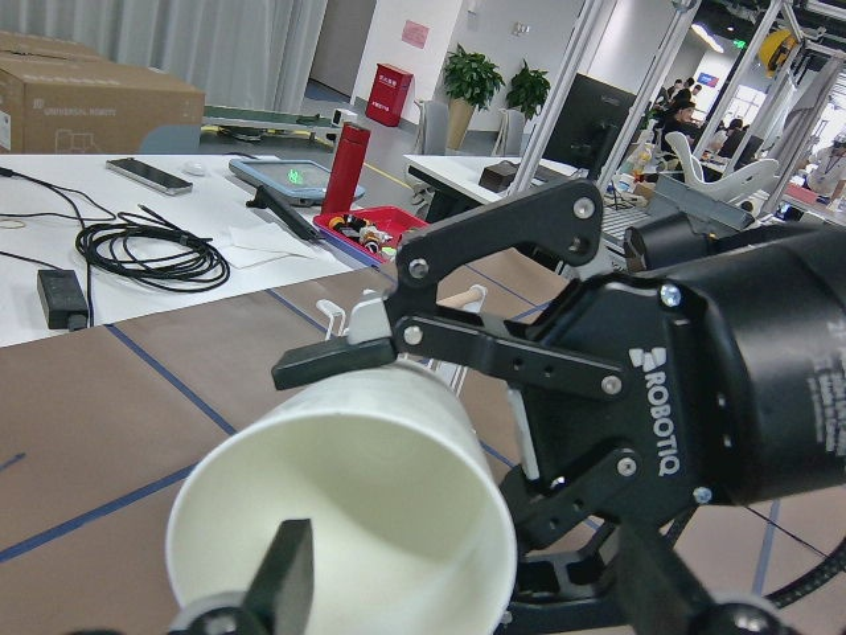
Q: Robot, how far are your fingertips from the cup @ (372, 455)?
A: Distance from the fingertips to the cup @ (372, 455): 74mm.
